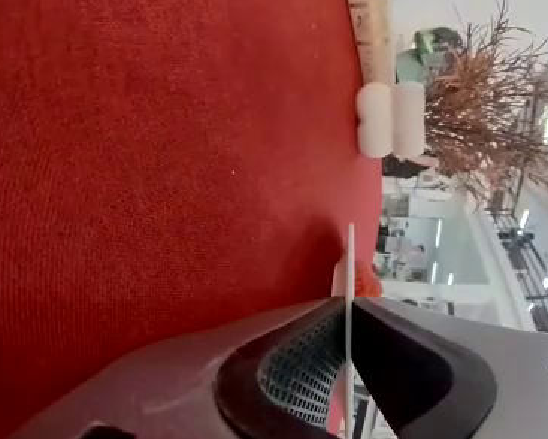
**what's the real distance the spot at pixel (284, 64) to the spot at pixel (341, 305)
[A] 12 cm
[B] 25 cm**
A

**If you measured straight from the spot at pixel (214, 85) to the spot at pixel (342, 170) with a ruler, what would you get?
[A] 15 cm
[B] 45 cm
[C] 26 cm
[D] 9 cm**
A

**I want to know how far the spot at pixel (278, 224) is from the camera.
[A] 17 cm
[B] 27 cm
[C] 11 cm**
C

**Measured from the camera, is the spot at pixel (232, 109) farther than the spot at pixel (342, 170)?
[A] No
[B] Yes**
A

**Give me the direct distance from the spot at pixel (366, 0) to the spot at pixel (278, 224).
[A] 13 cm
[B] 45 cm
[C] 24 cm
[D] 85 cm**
C

